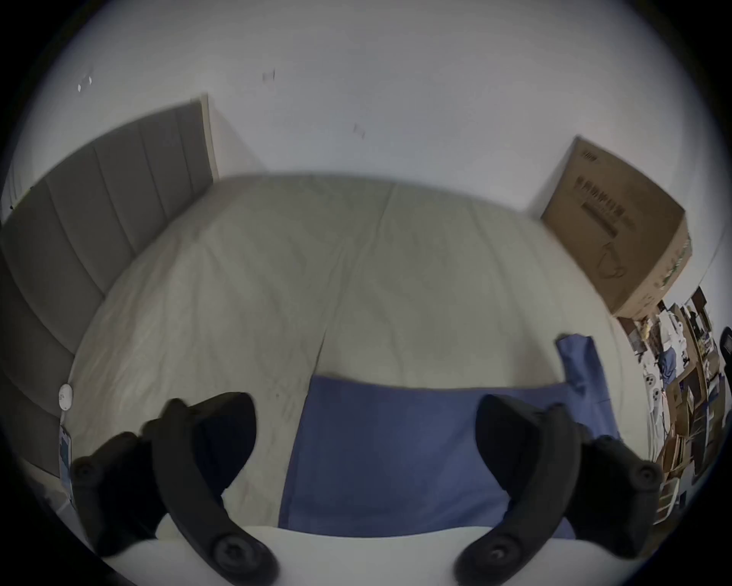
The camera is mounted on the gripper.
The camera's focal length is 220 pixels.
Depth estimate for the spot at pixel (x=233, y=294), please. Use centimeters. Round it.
The camera is 30 cm from the spot at pixel (x=233, y=294).

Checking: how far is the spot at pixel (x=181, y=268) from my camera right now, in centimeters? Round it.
32 cm from the camera.

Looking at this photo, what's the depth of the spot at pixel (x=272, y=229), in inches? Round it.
Around 17 in.

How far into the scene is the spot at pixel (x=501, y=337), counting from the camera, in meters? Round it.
Somewhere near 0.30 m.

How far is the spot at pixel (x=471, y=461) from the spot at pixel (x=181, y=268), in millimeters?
The distance is about 555 mm.

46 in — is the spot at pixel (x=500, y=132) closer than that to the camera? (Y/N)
Y.

